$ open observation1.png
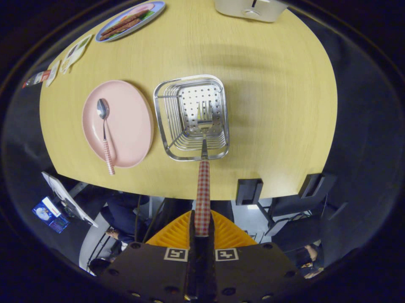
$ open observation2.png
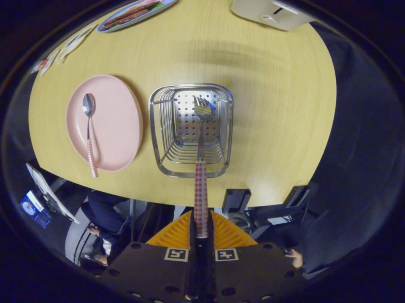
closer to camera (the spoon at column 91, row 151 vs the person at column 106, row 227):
the spoon
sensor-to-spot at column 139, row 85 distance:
18.0 cm
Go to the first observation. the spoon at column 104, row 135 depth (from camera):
24.4 cm
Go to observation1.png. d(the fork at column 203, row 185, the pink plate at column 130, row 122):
21.5 cm
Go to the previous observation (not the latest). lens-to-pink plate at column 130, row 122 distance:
24.3 cm
